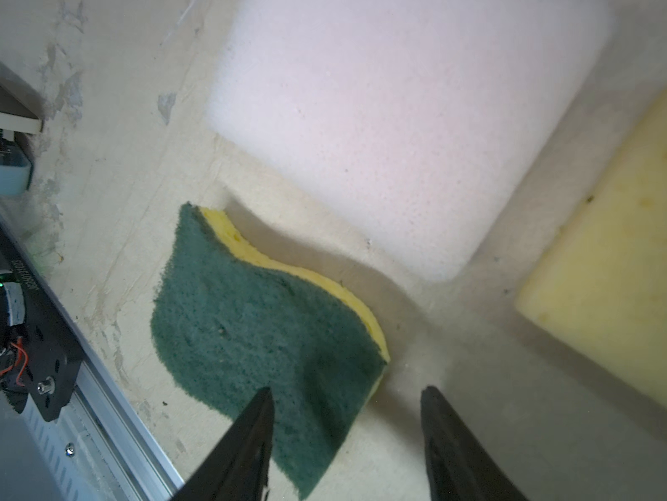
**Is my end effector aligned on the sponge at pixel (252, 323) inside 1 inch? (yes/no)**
no

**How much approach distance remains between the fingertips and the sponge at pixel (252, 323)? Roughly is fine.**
The remaining forward travel before the fingers are even with the sponge at pixel (252, 323) is 1 inch.

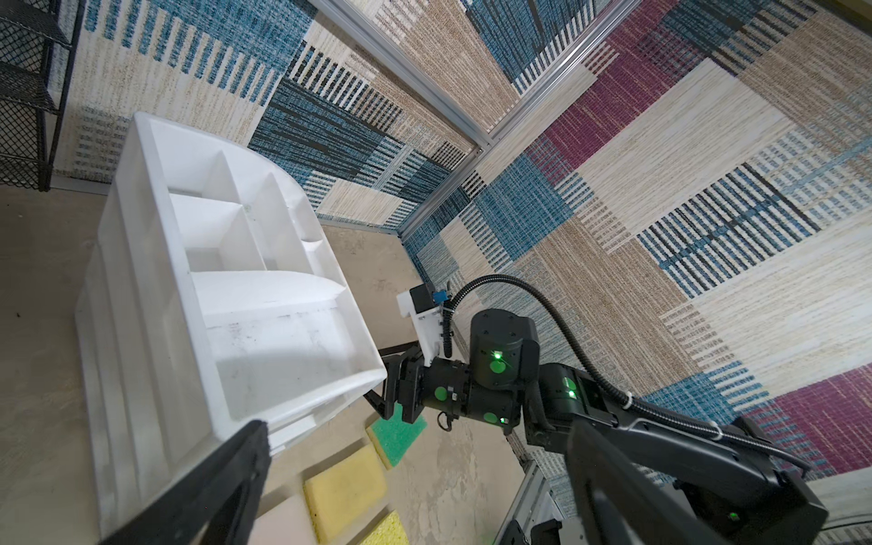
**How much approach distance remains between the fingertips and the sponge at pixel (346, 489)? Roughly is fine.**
The remaining forward travel before the fingers are even with the sponge at pixel (346, 489) is 7 inches.

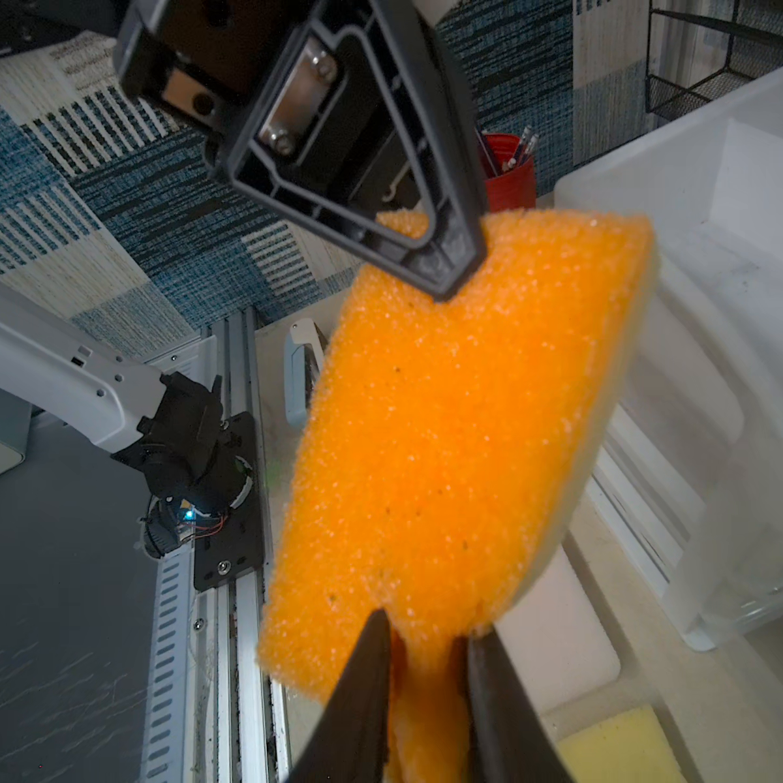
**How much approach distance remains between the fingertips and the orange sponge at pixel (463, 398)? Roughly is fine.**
The remaining forward travel before the fingers are even with the orange sponge is 1 inch.

